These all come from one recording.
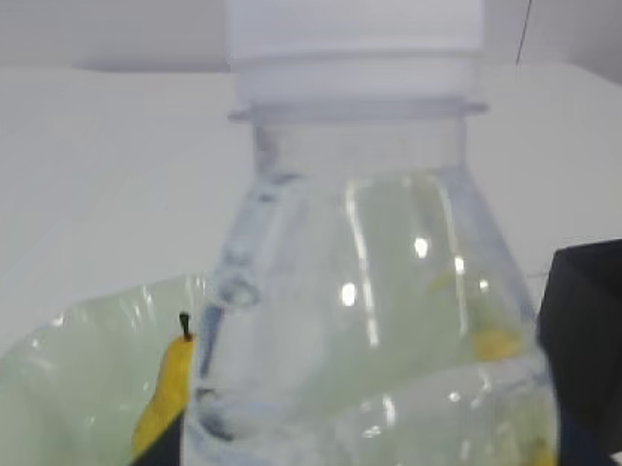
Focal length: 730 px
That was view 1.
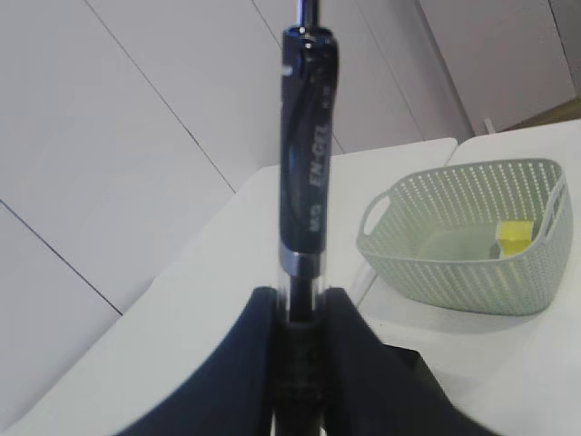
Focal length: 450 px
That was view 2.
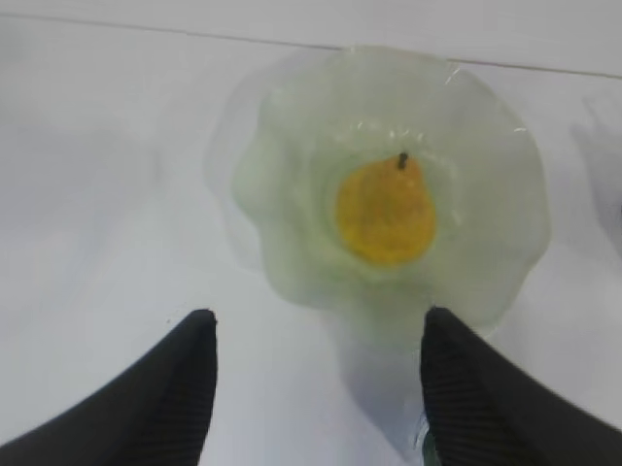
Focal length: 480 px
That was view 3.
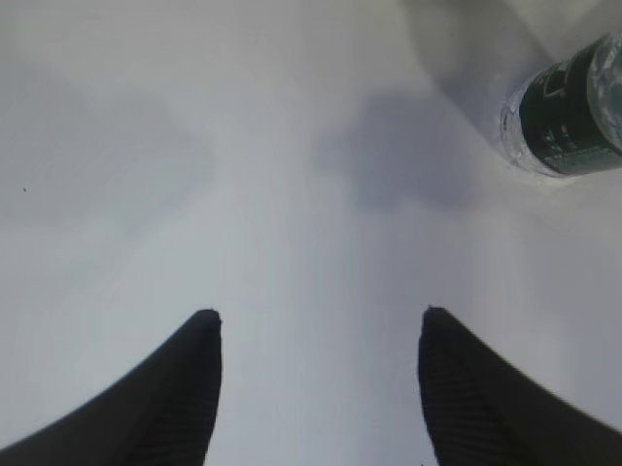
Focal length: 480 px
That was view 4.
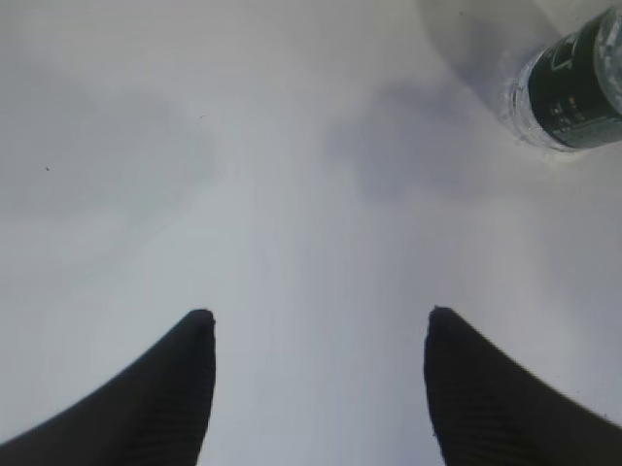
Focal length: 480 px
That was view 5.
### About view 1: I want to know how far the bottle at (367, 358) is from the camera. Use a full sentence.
Along the camera's viewing axis, the bottle at (367, 358) is 4.1 inches out.

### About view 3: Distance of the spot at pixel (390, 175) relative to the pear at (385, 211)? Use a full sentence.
A string stretched from the pear at (385, 211) to the spot at pixel (390, 175) would measure 0.9 inches.

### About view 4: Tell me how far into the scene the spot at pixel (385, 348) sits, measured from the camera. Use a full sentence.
The distance from the camera to the spot at pixel (385, 348) is 10.5 inches.

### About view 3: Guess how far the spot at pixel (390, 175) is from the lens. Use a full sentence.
The range from the camera to the spot at pixel (390, 175) is 11.4 inches.

